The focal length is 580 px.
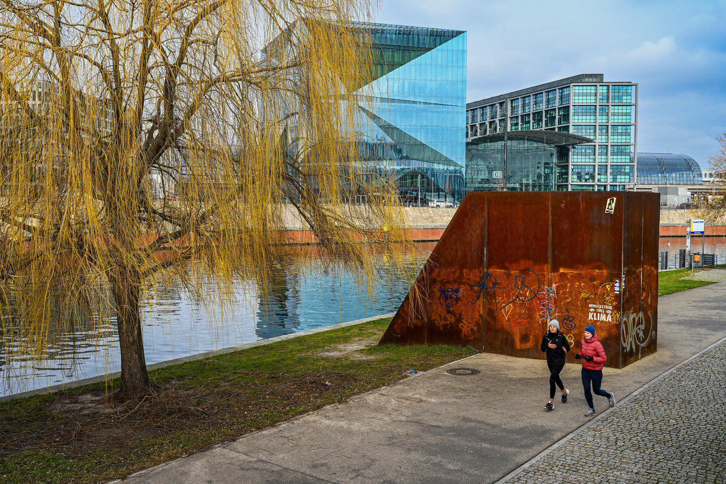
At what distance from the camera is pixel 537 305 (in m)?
11.2

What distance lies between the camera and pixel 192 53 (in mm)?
7438

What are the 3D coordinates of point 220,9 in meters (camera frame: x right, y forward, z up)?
(-1.86, 7.48, 3.03)

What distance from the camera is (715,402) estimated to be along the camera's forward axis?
8.52 m

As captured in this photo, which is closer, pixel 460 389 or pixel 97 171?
pixel 97 171

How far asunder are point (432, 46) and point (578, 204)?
59.4m

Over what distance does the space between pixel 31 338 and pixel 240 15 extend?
475 cm

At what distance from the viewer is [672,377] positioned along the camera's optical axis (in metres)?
10.1

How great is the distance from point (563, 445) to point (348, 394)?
3392 mm

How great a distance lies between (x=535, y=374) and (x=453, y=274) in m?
2.83

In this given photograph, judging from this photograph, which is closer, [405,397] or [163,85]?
[163,85]

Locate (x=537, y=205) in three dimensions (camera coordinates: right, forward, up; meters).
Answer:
(3.43, 11.34, 0.71)

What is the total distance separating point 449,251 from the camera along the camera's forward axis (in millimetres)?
12211

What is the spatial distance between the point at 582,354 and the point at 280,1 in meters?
6.64

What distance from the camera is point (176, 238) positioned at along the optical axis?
742cm

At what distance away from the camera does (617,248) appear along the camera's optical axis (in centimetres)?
1049

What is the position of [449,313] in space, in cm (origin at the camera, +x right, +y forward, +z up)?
(185, 1231, -153)

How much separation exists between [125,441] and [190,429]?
78cm

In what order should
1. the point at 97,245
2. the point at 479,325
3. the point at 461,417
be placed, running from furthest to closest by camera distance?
the point at 479,325, the point at 461,417, the point at 97,245

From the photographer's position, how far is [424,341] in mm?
12664

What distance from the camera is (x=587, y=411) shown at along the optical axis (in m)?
8.14

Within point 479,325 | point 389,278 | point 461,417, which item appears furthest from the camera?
point 479,325

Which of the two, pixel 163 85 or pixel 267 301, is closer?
pixel 163 85
